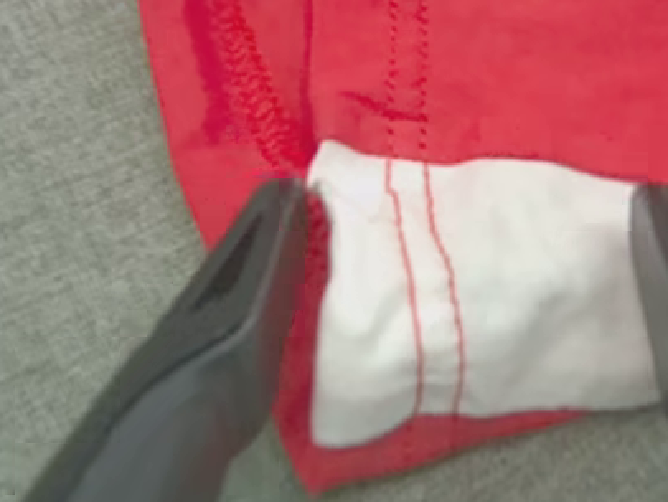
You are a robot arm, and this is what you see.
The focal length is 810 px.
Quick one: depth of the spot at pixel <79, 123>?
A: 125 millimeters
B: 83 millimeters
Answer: A
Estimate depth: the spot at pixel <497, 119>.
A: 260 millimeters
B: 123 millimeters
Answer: B
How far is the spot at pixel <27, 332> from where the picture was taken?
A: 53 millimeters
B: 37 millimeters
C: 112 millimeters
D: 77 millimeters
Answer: C
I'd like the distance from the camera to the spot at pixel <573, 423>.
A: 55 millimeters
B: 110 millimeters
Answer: B
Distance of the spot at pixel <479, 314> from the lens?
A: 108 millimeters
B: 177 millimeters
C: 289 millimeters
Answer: A
